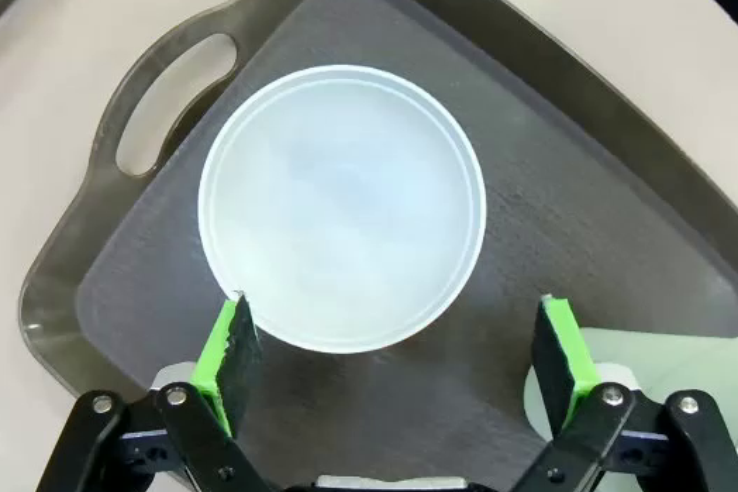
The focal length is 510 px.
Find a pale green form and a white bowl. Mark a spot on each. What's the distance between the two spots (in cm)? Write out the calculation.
Pale green form: pixel (692, 365), depth ≈ 13.9 cm
White bowl: pixel (342, 229), depth ≈ 23.0 cm
Difference in the image plane ≈ 12.6 cm
Depth difference = 23.0 - 13.9 = 9.1 cm
Distance = √(difference in the image plane² + depth difference²) = √(12.6² + 9.1²) = 15.5 cm
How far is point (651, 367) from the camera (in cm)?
15.6
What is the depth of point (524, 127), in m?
0.27
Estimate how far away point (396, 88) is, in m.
0.20
